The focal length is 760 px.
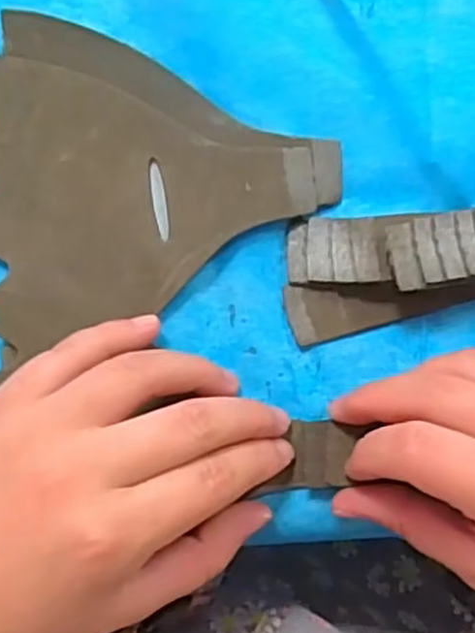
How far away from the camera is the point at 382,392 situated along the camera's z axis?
267 millimetres

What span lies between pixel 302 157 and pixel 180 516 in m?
0.15

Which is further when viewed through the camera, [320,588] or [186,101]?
[320,588]

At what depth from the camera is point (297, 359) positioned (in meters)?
0.30

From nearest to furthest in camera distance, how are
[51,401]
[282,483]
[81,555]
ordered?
1. [81,555]
2. [51,401]
3. [282,483]

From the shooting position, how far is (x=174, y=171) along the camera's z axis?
0.988 ft

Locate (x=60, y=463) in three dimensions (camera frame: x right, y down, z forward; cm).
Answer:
(-5.5, 4.7, 23.7)

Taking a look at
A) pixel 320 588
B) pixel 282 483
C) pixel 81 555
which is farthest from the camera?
pixel 320 588

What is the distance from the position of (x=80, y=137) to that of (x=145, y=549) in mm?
159

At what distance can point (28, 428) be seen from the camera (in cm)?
24.9

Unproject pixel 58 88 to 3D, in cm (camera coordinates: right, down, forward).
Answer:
(-6.6, -8.4, 30.6)

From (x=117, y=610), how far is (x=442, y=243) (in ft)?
0.58

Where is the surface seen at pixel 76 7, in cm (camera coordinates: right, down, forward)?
(-6.0, -11.6, 31.5)

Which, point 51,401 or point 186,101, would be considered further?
point 186,101

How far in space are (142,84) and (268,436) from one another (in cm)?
14.3

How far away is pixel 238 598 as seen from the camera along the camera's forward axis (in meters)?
0.34

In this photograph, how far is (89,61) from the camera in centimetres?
30.9

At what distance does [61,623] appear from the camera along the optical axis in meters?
0.24

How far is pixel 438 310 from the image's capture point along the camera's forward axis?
0.986 feet

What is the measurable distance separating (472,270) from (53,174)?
0.16 meters

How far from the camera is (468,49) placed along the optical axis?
1.047ft

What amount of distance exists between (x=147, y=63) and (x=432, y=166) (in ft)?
0.39

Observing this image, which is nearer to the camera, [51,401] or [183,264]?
[51,401]
